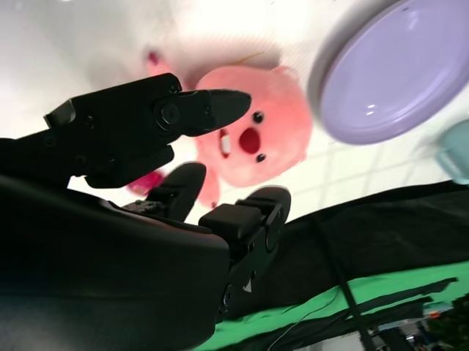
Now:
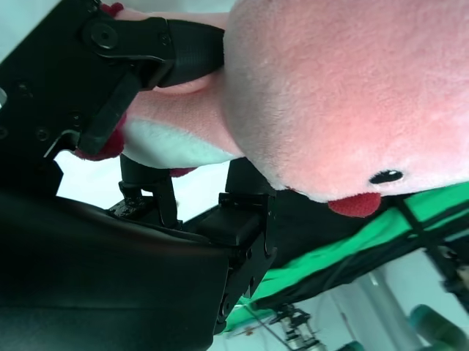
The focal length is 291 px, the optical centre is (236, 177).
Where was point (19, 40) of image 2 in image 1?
hidden
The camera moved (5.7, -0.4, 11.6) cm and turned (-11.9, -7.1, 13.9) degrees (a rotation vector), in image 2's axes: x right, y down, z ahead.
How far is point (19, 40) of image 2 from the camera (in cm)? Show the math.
Same point in image 1: hidden, so can't triangulate
Estimated depth ~ 19.1 cm
